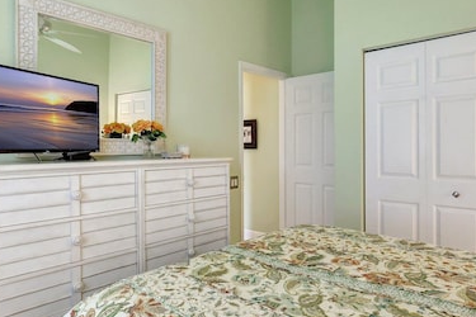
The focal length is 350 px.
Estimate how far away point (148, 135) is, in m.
2.578
